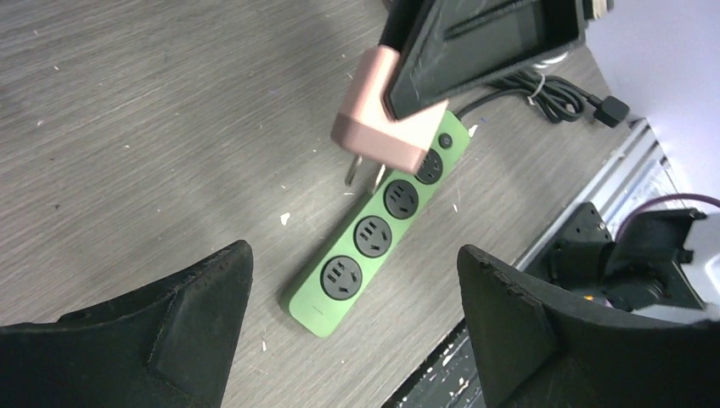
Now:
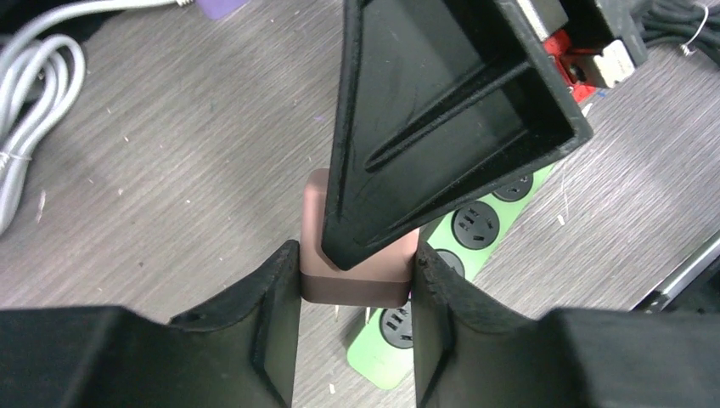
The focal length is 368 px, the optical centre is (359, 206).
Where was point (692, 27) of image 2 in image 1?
[535, 86]
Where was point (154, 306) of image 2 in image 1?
[67, 255]
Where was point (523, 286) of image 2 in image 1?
[427, 257]
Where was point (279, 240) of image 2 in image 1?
[224, 197]
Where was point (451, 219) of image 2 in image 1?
[383, 192]
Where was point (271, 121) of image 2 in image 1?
[226, 84]
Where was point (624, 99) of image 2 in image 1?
[496, 126]
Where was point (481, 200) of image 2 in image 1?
[406, 179]
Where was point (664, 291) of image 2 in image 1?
[517, 266]
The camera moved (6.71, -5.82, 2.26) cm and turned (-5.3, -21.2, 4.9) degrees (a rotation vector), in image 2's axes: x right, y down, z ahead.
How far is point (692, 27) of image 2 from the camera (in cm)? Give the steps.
In image 1: (535, 86)
Lens distortion: small
Corrected for the turn = (535, 86) rotated by (5.3, 21.2, -4.9) degrees = (747, -27)
Shift in x = 747 - 692 = 55 px
Pixels from centre = 747 - 359 = 388 px
Depth = (focal length × move right - pixels from centre × move ahead) / shift = (368 × 6.71 - 388 × 2.26) / 55 = (2469.28 - 876.88) / 55 = 1592.4 / 55 = 29.0 cm
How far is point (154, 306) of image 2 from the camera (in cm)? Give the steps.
In image 1: (67, 255)
Lens distortion: small
Corrected for the turn = (67, 255) rotated by (5.3, 21.2, -4.9) degrees = (249, 230)
Shift in x = 249 - 154 = 95 px
Pixels from centre = 249 - 359 = -110 px
Depth = (focal length × move right - pixels from centre × move ahead) / shift = (368 × 6.71 - (-110) × 2.26) / 95 = (2469.28 - (-248.6)) / 95 = 2717.88 / 95 = 28.6 cm
